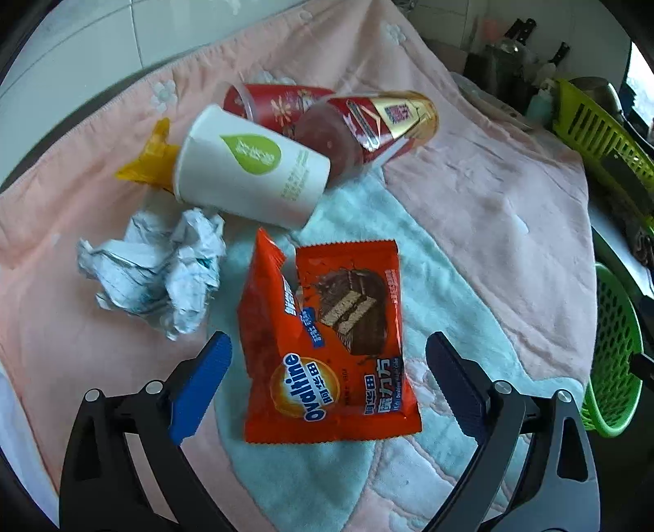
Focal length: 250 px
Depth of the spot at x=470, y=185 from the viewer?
0.210 metres

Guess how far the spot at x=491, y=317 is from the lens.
0.135 metres

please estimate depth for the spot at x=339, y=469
0.091 metres

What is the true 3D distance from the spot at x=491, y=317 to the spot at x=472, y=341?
0.023 metres

